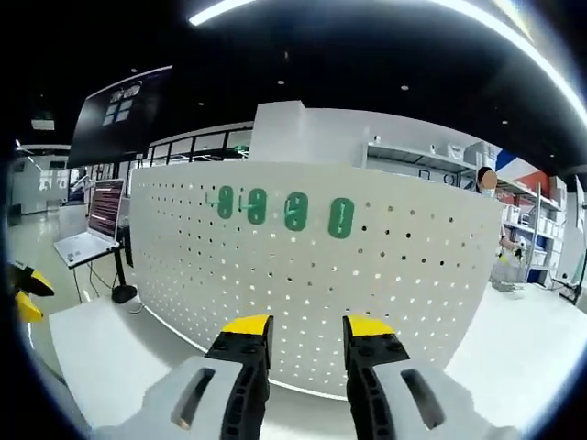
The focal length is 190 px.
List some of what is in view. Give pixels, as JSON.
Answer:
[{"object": "laptop", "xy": [87, 243]}]

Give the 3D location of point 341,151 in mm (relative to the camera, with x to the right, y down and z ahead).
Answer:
(511, -1042, 2571)

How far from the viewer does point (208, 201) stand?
25.2 cm

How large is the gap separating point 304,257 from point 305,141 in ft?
8.977

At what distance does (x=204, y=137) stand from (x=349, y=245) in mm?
4656

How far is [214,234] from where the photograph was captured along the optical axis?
0.255m

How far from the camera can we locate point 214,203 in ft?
0.818

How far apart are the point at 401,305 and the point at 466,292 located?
9.6cm

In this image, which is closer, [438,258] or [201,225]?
[438,258]

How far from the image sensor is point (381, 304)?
20.5 centimetres

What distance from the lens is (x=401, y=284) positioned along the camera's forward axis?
19.7 centimetres

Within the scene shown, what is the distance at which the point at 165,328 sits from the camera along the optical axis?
0.325 meters

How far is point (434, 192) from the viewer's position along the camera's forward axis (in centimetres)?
17.8

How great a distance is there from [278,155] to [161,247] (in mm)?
2594

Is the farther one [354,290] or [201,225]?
[201,225]

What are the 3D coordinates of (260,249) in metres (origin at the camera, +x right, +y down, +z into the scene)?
(-0.057, 0.030, 0.237)

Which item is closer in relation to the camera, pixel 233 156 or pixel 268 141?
pixel 268 141

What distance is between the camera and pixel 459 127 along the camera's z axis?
201.5 cm
